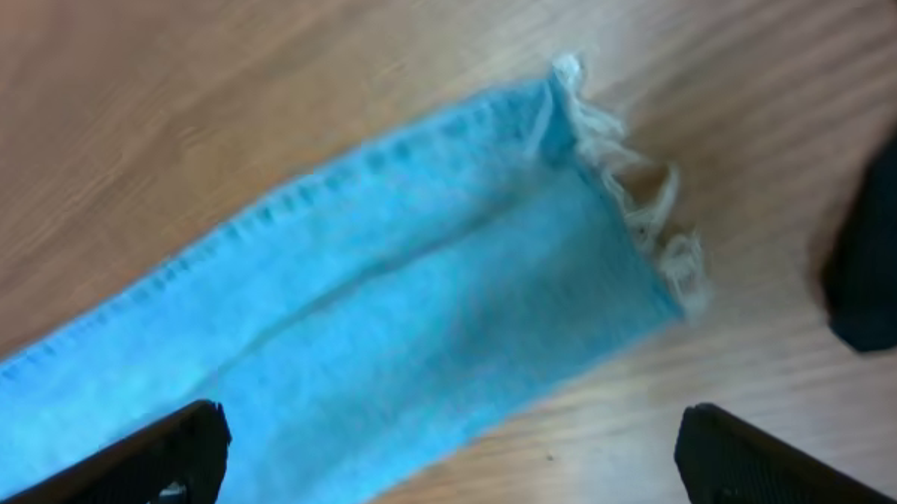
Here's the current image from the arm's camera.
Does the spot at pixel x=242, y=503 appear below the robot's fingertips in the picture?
yes

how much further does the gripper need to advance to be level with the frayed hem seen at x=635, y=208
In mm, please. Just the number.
126

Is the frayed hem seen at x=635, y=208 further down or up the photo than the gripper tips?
up

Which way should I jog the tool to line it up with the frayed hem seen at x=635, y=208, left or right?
right

